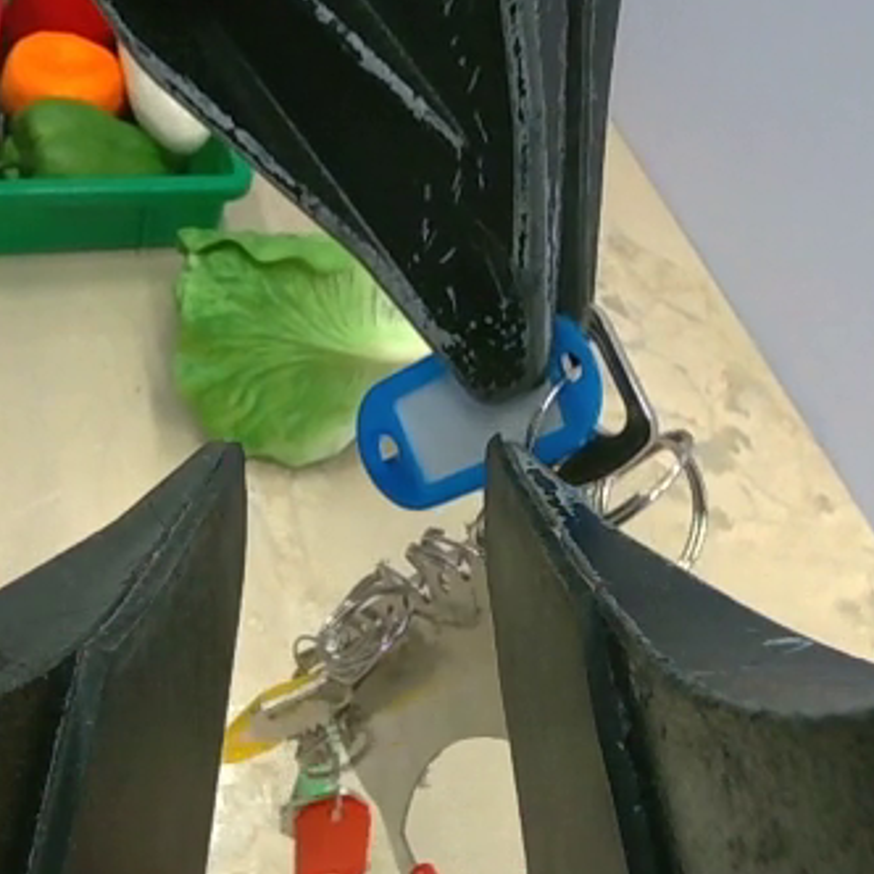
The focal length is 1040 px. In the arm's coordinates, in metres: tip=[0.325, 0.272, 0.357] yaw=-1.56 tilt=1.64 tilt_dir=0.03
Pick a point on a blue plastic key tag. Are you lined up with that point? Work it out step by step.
Blue plastic key tag: pixel (422, 433)
Spot straight below the gripper: below the picture
Gap right in the picture ≈ 0.011 m
Gap up in the picture ≈ 0.011 m
Picture right, in the arm's axes = (cos(yaw), sin(yaw)) = (cos(-1.56), sin(-1.56)) = (0.011, -1.000)
Picture up, in the arm's axes = (-sin(yaw), cos(yaw)) = (1.000, 0.011)
Move = gap right × picture right + gap up × picture up = 0.011 × (0.011, -1.000) + 0.011 × (1.000, 0.011) = (0.011, -0.011) m
Goal = tip + move = (0.325, 0.272) + (0.011, -0.011) = (0.336, 0.261) m
Distance to move = √(0.011² + (-0.011)²) = 0.016 m
Lined up (within 0.02 m)? 0.016 < 0.02, so yes
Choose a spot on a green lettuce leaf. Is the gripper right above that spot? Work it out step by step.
Green lettuce leaf: pixel (288, 327)
Spot straight below the gripper: below the picture
Gap right in the picture ≈ 0.022 m
Gap up in the picture ≈ 0.278 m
Picture right, in the arm's axes = (cos(yaw), sin(yaw)) = (cos(-1.56), sin(-1.56)) = (0.011, -1.000)
Picture up, in the arm's axes = (-sin(yaw), cos(yaw)) = (1.000, 0.011)
Move = gap right × picture right + gap up × picture up = 0.022 × (0.011, -1.000) + 0.278 × (1.000, 0.011) = (0.278, -0.019) m
Goal = tip + move = (0.325, 0.272) + (0.278, -0.019) = (0.603, 0.253) m
Distance to move = √(0.278² + (-0.019)²) = 0.279 m
Lined up (within 0.02 m)? 0.279 ≥ 0.02, so no
